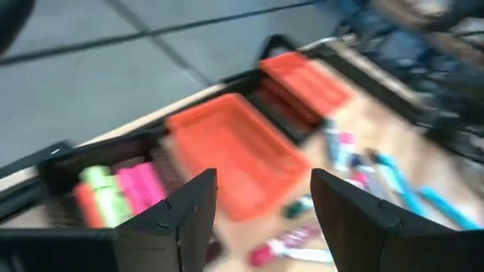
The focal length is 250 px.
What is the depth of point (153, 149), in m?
0.272
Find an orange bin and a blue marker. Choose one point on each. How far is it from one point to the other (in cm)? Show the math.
Orange bin: pixel (229, 140), depth ≈ 36.2 cm
Blue marker: pixel (429, 193), depth ≈ 41.8 cm
Difference across the image ≈ 35.3 cm
Depth difference = 41.8 − 36.2 = 5.6 cm
Distance = √(difference across the image² + depth difference²) = √(35.3² + 5.6²) = 35.7 cm
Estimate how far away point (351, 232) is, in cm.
7.5
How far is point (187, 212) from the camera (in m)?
0.067
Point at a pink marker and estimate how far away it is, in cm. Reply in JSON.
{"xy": [155, 191], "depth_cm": 26.4}
